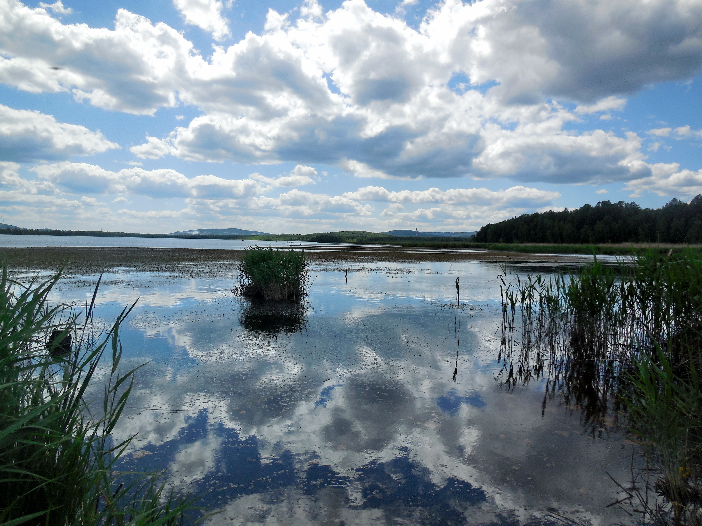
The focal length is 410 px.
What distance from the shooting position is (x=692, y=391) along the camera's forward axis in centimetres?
339

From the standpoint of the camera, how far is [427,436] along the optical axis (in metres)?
4.38

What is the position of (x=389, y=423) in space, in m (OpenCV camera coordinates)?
(0.45, 1.85, 4.69)

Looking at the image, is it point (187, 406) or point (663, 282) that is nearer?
point (187, 406)

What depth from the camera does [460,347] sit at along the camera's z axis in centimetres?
806

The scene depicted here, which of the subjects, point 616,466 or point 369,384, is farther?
point 369,384

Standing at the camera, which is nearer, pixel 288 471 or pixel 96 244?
pixel 288 471

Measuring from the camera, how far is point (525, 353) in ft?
25.6

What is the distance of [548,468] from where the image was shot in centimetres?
386

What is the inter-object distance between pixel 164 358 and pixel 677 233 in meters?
66.2

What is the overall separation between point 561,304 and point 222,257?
30.4 meters

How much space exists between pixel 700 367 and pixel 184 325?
9.15 meters

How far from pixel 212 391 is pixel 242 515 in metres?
2.68

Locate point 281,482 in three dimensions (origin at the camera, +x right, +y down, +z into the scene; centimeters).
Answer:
(-60, 191, 353)

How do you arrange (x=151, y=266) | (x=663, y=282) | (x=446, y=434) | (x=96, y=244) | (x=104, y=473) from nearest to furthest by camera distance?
(x=104, y=473)
(x=446, y=434)
(x=663, y=282)
(x=151, y=266)
(x=96, y=244)

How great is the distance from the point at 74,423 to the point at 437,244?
250ft

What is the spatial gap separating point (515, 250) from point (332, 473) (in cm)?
6510

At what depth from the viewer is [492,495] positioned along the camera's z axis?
3.43 metres

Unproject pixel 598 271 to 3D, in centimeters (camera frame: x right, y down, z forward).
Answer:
(444, 15, 730)

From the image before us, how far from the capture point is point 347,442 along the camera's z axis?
4.23 metres

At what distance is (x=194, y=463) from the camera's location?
3.79 metres

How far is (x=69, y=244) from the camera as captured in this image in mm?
58438

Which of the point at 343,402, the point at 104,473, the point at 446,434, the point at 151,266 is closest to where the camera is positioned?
the point at 104,473
